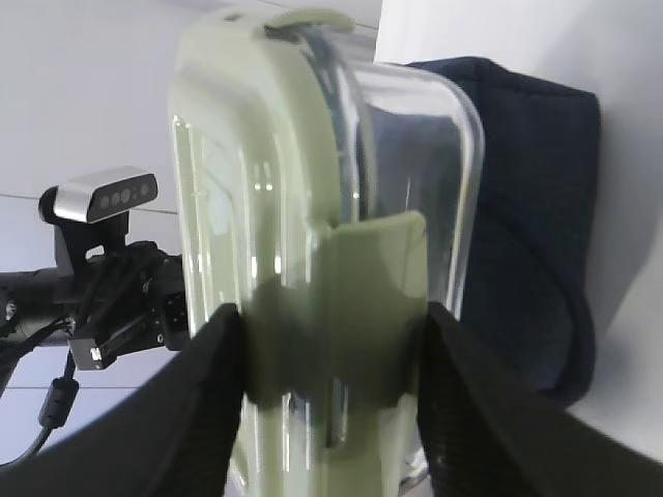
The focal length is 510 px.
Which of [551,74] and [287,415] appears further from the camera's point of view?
[551,74]

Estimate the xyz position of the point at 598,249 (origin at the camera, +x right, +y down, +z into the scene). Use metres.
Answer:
(0.174, 0.013, 0.337)

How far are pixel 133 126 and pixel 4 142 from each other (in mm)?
227

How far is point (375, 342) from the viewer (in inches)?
3.65

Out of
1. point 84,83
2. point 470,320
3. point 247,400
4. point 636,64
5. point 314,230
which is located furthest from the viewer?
point 84,83

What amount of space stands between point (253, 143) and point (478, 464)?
6.2 cm

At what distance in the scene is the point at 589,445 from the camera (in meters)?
0.066

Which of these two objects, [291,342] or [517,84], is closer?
[291,342]

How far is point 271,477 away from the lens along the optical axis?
0.113m

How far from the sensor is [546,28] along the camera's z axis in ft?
1.326

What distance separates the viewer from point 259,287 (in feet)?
0.315

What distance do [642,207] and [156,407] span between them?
317 millimetres

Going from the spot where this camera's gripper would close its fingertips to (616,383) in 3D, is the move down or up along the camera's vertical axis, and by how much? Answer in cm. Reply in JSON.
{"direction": "down", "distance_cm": 6.9}

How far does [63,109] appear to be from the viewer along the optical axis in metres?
0.970

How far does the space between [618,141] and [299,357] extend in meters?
0.313

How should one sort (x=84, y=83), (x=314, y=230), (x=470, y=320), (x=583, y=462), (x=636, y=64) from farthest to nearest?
1. (x=84, y=83)
2. (x=636, y=64)
3. (x=470, y=320)
4. (x=314, y=230)
5. (x=583, y=462)

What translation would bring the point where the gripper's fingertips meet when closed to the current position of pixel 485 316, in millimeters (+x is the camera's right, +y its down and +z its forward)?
(77, 18, 134)

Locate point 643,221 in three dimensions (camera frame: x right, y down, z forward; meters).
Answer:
(0.186, -0.005, 0.307)

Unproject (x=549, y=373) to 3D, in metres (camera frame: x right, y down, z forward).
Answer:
(0.117, 0.078, 0.276)

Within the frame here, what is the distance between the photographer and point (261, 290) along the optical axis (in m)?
0.096

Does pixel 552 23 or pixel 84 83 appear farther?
pixel 84 83

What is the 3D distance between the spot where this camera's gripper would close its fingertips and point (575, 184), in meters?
0.211

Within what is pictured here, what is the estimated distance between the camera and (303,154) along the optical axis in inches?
3.29

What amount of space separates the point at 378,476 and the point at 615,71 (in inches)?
12.98

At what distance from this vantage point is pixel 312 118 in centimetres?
8.4

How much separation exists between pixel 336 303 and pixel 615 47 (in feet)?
1.114

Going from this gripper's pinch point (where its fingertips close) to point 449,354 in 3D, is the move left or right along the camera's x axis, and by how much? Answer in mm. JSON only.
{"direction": "right", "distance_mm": 22}
